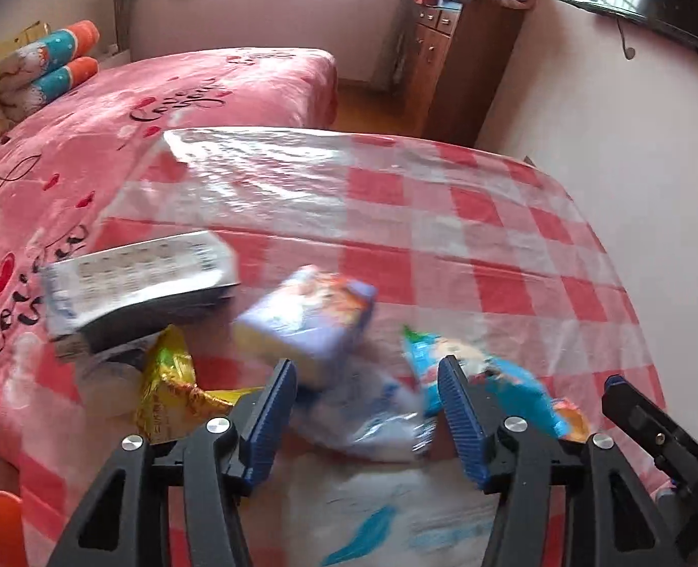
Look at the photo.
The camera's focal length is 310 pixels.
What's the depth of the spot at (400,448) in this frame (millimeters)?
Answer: 141mm.
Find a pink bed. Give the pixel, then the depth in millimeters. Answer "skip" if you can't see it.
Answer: (168,106), 613mm
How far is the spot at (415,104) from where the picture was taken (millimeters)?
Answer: 1549mm.
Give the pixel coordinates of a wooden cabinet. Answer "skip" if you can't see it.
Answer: (457,60)
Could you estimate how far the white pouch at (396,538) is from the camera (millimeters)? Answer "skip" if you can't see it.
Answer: 111mm.
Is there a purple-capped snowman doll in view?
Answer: No.
